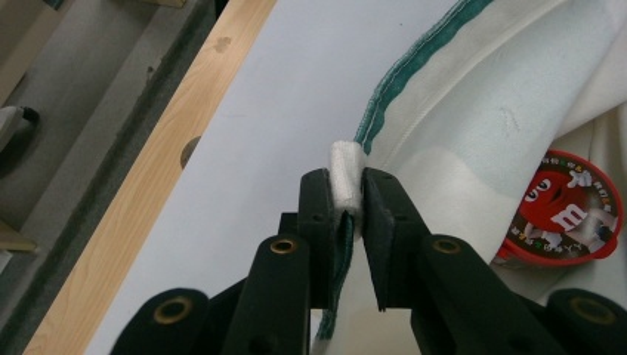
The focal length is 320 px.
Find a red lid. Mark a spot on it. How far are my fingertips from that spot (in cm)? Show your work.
Where the fingertips would meet: pixel (342, 196), depth ≈ 11.2 cm
Red lid: pixel (567, 222), depth ≈ 16.7 cm
Ahead = object depth - fingertip depth = 16.7 - 11.2 = 5.5 cm
Right of the fingertips ≈ 12.4 cm
Down from the fingertips ≈ 1.7 cm
Straight-line distance = √(ahead² + right² + down²) = √(5.5² + 12.4² + 1.7²) = 13.7 cm
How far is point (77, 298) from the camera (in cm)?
35.7
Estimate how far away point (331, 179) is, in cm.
10.5
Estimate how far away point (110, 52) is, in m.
1.441
